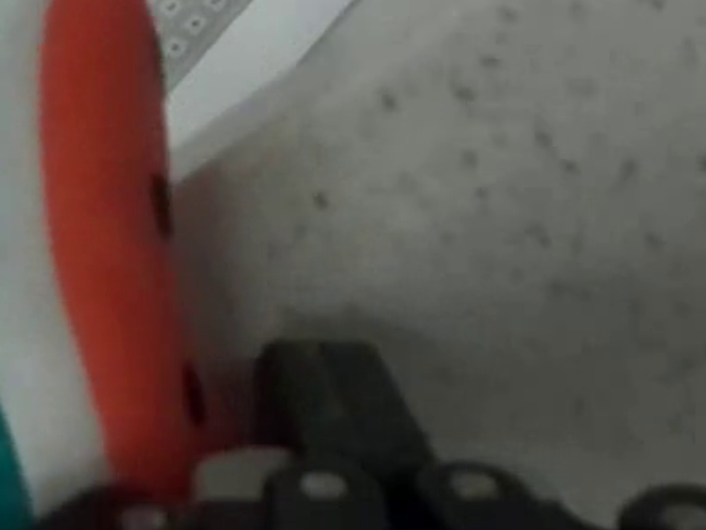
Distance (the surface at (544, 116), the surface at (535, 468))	5.0 cm.
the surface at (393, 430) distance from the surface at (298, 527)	2.6 cm.
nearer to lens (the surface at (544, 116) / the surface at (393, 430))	The surface at (393, 430).
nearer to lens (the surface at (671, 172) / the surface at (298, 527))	The surface at (298, 527).
